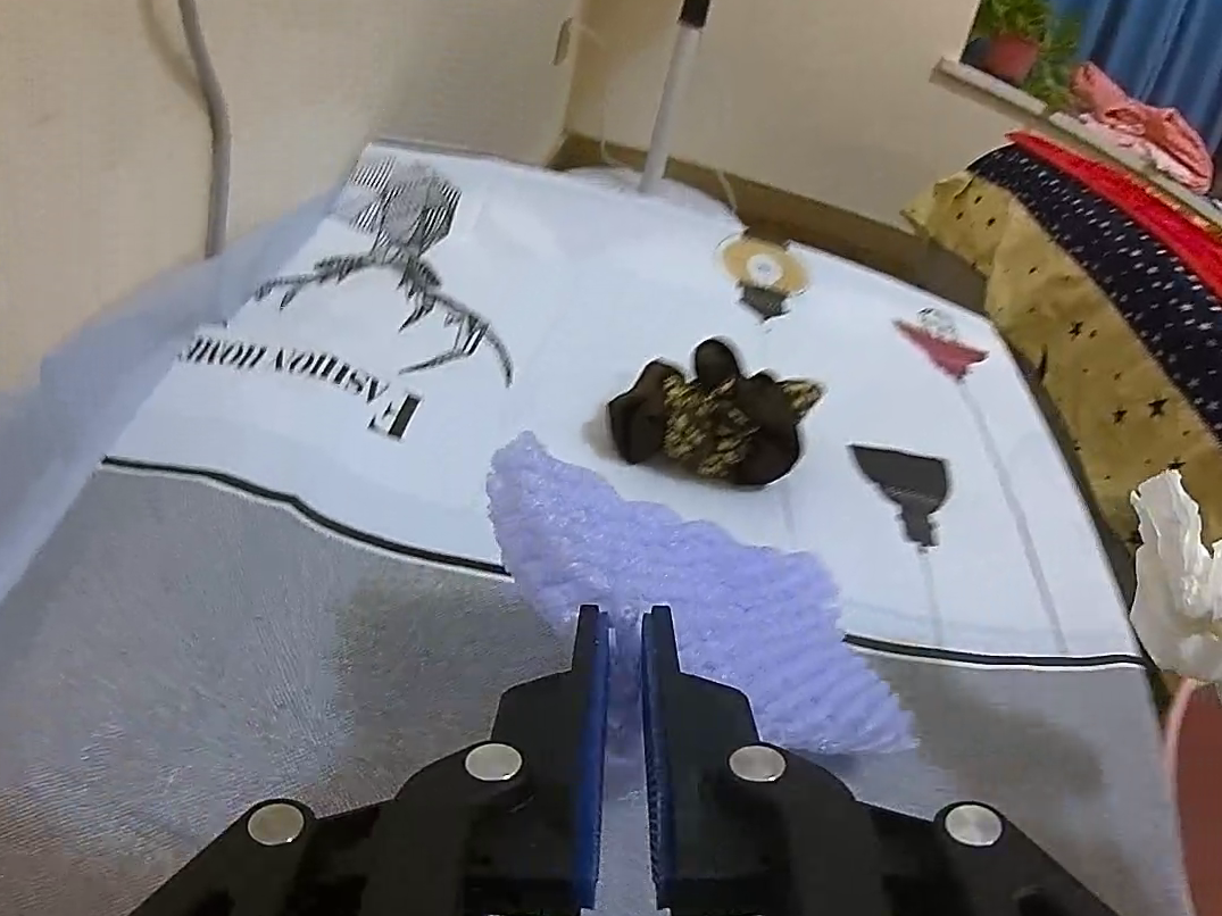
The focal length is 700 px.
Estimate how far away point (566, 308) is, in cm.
37.9
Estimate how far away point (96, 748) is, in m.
0.150
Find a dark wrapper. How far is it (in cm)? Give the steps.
Pixel: (718, 427)
Edges: (625, 391), (801, 430)
Size in pixels = √((801 - 625)² + (430 - 391)²) = 180 px
Real size ≈ 7.6 cm
Distance = focal length × real size / size in pixels = 700 × 7.6 / 180 = 29.6 cm
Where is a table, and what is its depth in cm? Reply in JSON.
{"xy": [59, 734], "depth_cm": 14.7}
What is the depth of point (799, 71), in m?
1.296
